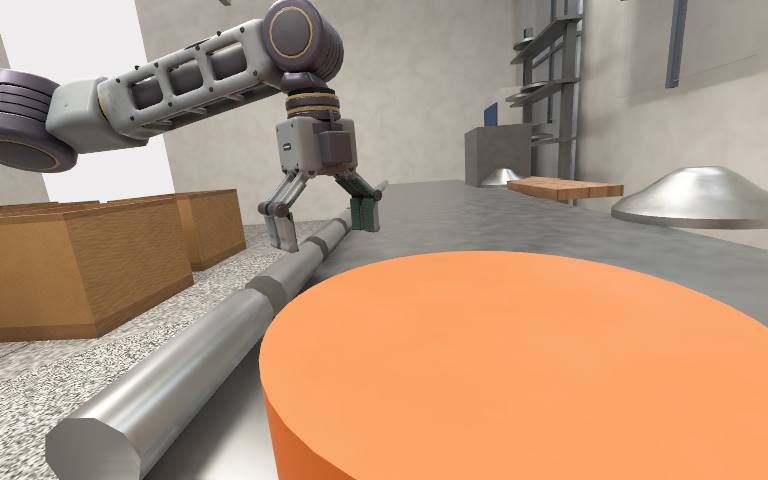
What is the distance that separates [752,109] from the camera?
232.9cm

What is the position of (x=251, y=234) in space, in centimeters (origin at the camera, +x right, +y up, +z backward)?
(-255.0, 10.6, -625.6)

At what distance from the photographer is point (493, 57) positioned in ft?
21.44

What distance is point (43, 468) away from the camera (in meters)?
1.28

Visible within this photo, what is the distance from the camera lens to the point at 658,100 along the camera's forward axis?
3166mm

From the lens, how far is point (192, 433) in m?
0.27

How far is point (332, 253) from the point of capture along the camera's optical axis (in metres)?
0.84

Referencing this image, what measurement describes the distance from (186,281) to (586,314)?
384.1cm

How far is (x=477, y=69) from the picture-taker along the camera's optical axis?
6598mm

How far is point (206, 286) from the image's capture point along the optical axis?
3.36 m

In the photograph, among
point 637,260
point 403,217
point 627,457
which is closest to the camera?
point 627,457

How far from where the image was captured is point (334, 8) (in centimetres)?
650.0

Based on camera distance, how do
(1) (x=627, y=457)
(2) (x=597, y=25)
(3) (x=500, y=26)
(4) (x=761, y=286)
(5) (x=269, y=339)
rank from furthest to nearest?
(3) (x=500, y=26) → (2) (x=597, y=25) → (4) (x=761, y=286) → (5) (x=269, y=339) → (1) (x=627, y=457)

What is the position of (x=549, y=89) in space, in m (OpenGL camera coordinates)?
(1.922, 1.748, -3.775)

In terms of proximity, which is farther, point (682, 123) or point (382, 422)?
point (682, 123)

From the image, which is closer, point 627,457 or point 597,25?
point 627,457

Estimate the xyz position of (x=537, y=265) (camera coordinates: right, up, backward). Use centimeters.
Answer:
(11.4, -1.9, -24.2)

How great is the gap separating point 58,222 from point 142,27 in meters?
6.91

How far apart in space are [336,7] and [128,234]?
608.9cm

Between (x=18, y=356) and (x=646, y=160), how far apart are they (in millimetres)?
5556

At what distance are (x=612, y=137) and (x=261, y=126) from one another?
639.9 centimetres

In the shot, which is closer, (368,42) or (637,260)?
(637,260)

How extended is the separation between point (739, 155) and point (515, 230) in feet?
9.18
